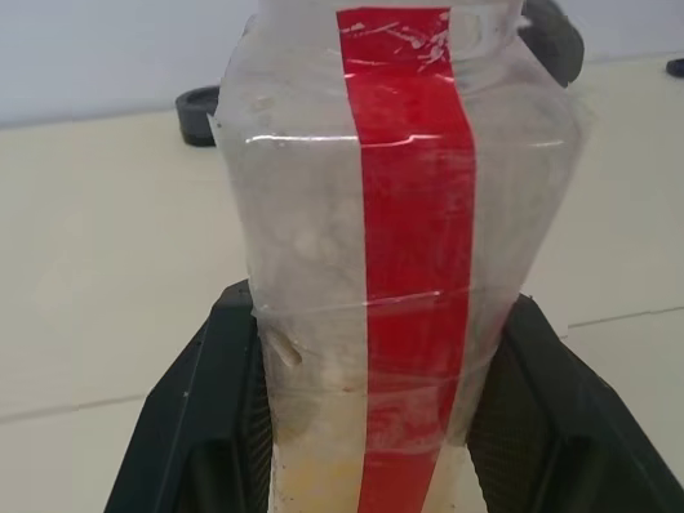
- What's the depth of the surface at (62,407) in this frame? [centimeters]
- 21.2 centimeters
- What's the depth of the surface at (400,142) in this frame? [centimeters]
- 5.6 centimeters
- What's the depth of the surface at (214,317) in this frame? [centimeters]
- 7.1 centimeters
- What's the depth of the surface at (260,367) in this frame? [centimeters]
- 6.8 centimeters
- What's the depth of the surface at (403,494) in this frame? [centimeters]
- 7.8 centimeters
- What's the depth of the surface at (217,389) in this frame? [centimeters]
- 6.1 centimeters
